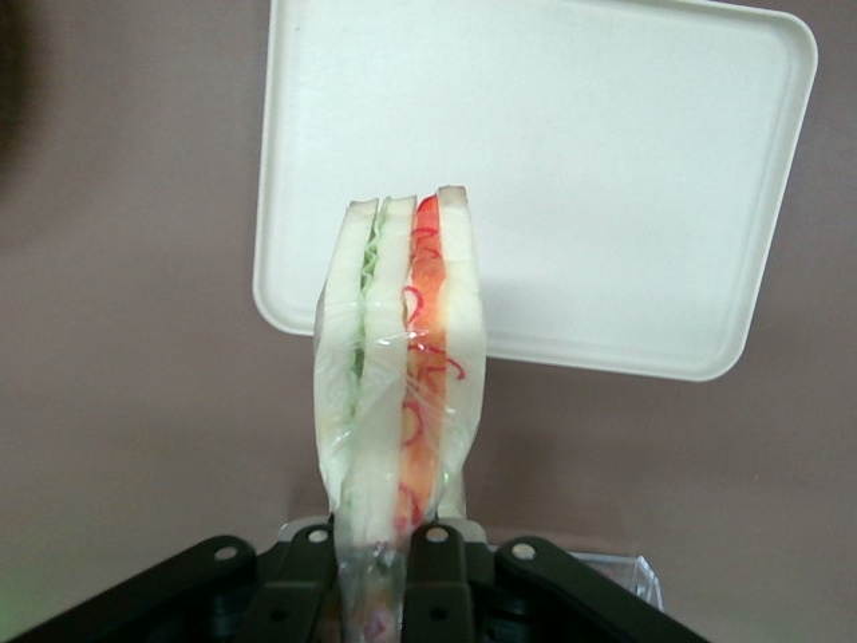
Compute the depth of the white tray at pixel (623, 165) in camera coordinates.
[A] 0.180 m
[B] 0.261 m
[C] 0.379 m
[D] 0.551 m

C

